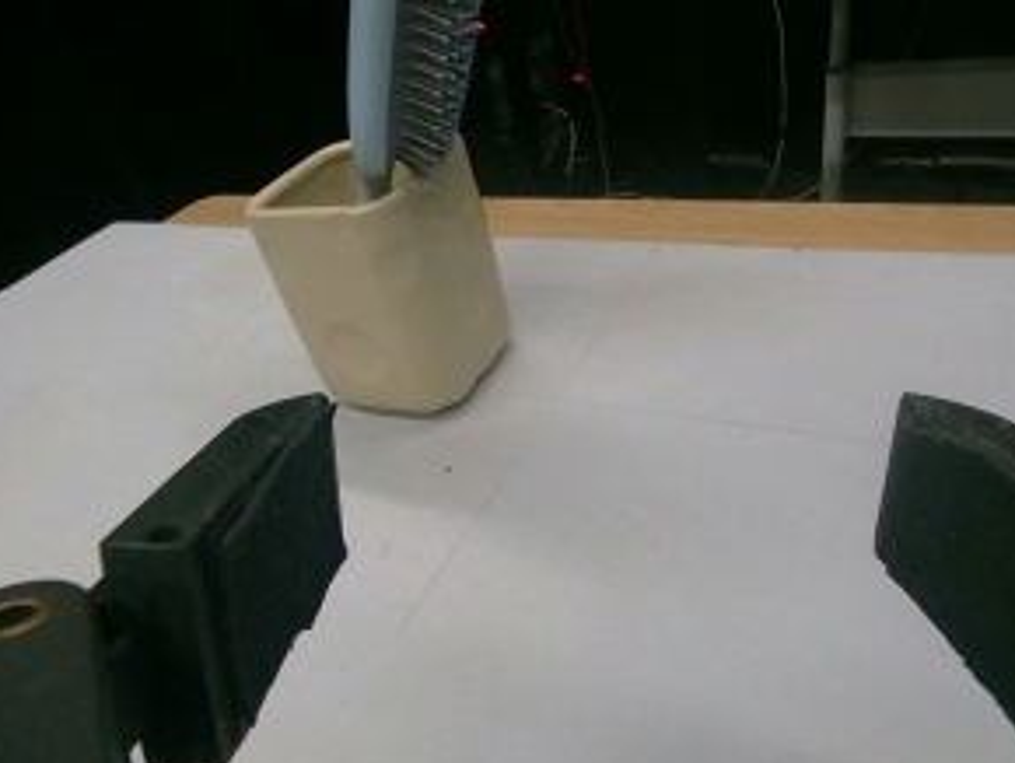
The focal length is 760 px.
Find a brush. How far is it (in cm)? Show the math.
Position in the image: (411, 36)
Opposite edges: (348, 101), (463, 101)
Size in the image = 463 - 348 = 115 px
Real size ≈ 4.4 cm
Distance from the camera = focal length * real size / size in the image = 760 * 4.4 / 115 = 29.1 cm
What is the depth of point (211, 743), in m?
0.07
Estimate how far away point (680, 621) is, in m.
0.25
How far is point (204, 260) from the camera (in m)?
0.57
